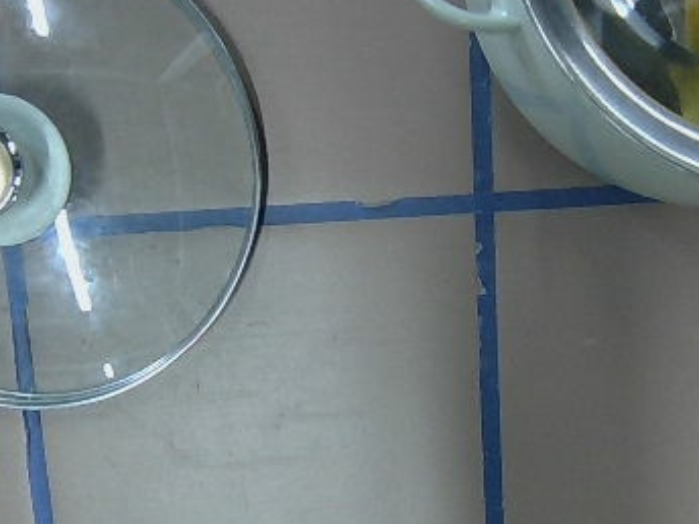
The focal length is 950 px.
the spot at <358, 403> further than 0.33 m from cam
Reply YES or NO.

YES

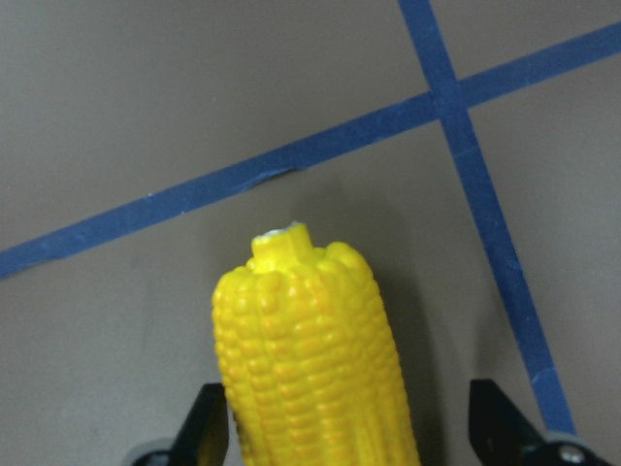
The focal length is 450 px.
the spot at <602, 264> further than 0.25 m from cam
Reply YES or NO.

NO

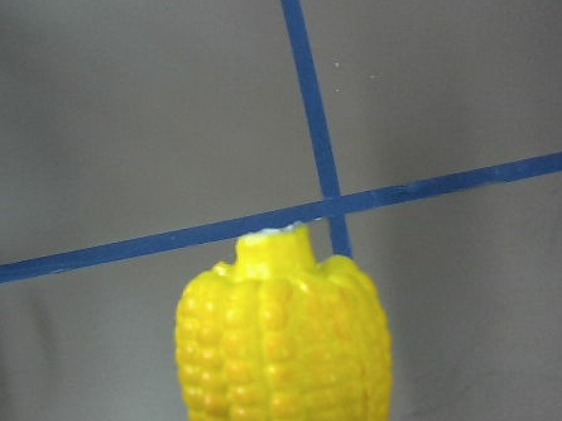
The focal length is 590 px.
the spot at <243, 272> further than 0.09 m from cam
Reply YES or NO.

YES

